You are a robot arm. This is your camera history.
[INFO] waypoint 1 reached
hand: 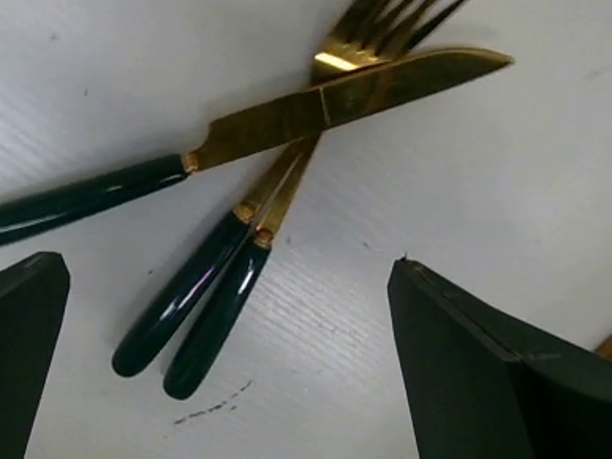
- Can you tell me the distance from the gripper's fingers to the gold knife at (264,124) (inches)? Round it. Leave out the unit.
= 3
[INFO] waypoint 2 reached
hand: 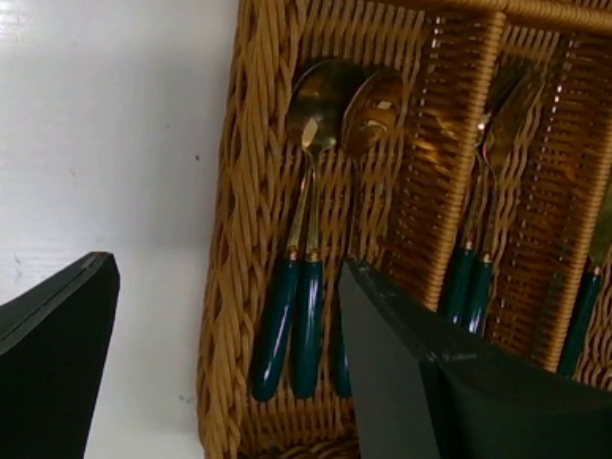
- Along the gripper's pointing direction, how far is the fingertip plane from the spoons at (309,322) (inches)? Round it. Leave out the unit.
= 3
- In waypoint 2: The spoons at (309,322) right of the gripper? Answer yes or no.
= Yes
